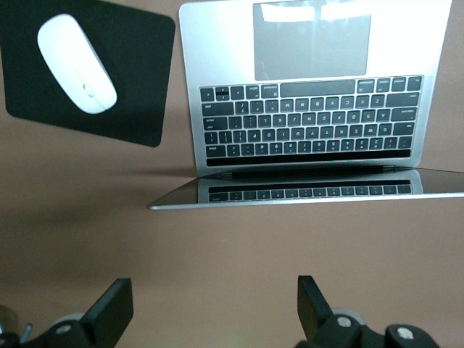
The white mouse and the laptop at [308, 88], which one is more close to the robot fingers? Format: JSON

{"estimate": "laptop"}

